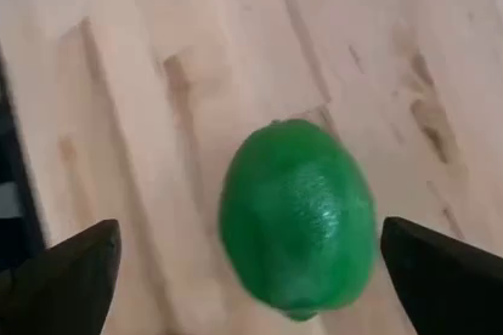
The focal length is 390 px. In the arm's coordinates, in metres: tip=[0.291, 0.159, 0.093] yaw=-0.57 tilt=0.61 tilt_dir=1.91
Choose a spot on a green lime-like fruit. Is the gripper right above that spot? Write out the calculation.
Green lime-like fruit: pixel (297, 220)
Where the gripper would land: (302, 215)
Offset right in the picture ≈ -0.003 m
Offset up in the picture ≈ -0.002 m
Picture right, in the arm's axes = (cos(yaw), sin(yaw)) = (cos(-0.57), sin(-0.57)) = (0.842, -0.540)
Picture up, in the arm's axes = (-sin(yaw), cos(yaw)) = (0.540, 0.842)
Move = offset right × picture right + offset up × picture up = -0.003 × (0.842, -0.540) + (-0.002) × (0.540, 0.842) = (-0.004, 0.000) m
Target = tip + move = (0.291, 0.159) + (-0.004, 0.000) = (0.287, 0.159) m
Length of the move = √((-0.004)² + 0.000²) = 0.004 m
Lined up (within 0.02 m)? 0.004 < 0.02, so yes
